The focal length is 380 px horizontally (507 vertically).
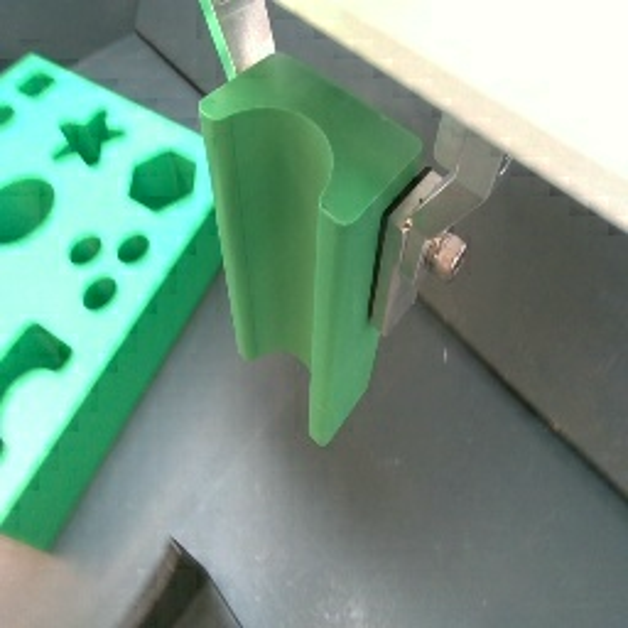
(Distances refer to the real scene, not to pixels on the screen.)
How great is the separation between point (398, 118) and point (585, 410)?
20.3 cm

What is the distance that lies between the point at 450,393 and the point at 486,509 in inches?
2.41

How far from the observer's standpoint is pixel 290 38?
34.7 centimetres

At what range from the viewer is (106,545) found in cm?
22.6

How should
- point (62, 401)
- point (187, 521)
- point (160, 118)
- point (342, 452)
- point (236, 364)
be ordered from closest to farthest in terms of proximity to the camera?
point (62, 401) → point (187, 521) → point (342, 452) → point (236, 364) → point (160, 118)

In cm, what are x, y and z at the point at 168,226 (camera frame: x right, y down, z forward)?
(-9.6, -4.5, 26.5)

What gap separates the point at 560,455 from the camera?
0.845 ft

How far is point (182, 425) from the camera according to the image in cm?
25.8

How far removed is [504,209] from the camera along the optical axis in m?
0.265

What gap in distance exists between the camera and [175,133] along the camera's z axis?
30.6cm

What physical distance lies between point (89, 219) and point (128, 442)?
0.120 metres

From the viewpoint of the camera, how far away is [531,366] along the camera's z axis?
0.860 feet

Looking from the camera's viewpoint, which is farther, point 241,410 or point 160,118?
point 160,118

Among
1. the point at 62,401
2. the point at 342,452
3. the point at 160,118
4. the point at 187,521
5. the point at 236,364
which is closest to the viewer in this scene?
the point at 62,401

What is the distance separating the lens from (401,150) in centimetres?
10.6

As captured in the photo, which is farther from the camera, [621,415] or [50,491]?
[621,415]

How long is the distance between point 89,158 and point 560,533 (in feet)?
1.357

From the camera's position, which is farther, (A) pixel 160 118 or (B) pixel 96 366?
(A) pixel 160 118

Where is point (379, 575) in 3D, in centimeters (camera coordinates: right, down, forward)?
(4.3, 11.5, 22.4)

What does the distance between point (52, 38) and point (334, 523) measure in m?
0.459

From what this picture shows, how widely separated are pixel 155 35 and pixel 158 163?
0.210m

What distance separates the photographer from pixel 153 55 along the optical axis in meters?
0.440

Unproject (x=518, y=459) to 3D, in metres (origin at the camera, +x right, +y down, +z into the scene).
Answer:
(0.143, 0.074, 0.256)
